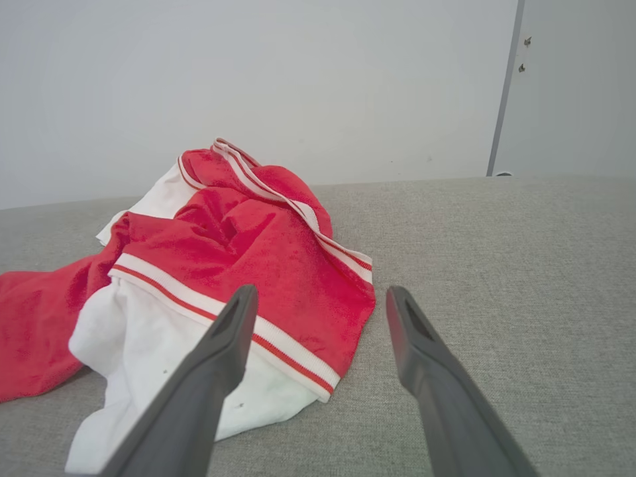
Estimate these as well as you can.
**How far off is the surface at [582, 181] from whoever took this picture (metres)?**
0.360 metres

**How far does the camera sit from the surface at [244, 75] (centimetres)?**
53.2 centimetres

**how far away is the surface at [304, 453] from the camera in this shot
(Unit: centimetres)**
15.5 centimetres

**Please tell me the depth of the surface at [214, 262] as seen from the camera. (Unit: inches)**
9.1 inches

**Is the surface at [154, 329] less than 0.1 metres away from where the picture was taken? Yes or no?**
no

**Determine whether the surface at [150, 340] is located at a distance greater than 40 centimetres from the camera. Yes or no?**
no

